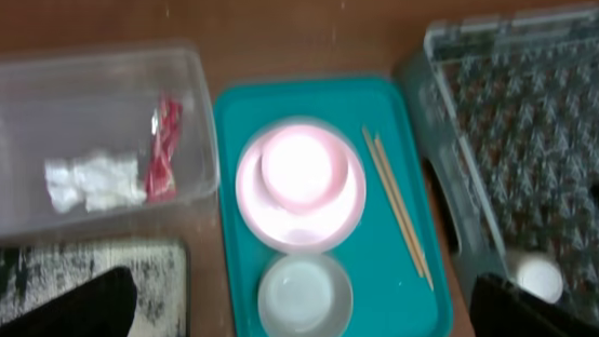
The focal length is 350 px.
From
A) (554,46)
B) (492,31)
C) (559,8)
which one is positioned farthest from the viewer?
(559,8)

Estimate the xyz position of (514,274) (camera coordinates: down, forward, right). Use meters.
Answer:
(0.135, 0.439, 0.272)

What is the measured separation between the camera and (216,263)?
18.74 inches

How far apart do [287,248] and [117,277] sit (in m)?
0.399

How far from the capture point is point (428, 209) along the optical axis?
0.533 metres

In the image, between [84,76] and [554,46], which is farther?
[554,46]

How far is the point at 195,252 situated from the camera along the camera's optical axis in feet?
1.557

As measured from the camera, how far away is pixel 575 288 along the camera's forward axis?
0.539 metres

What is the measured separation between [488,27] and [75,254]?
66.3 centimetres

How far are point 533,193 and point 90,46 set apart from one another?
2.401ft

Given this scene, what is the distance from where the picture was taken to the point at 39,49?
0.505 meters

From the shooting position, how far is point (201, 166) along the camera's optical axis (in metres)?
0.497

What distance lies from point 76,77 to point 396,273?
1.635ft

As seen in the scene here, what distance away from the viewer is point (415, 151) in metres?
0.554

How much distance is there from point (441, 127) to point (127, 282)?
0.488 meters

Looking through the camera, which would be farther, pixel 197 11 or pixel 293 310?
pixel 197 11

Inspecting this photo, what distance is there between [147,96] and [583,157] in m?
0.719

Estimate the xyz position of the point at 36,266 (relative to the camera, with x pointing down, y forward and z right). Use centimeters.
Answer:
(12.1, 43.7, -32.5)

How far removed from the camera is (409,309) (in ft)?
1.654

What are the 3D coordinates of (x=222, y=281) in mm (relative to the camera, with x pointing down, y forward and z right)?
(150, 472, -103)

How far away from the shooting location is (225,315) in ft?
1.517

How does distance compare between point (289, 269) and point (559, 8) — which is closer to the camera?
point (289, 269)

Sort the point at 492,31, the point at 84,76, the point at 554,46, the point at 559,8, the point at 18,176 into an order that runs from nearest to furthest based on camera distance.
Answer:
1. the point at 84,76
2. the point at 18,176
3. the point at 492,31
4. the point at 554,46
5. the point at 559,8
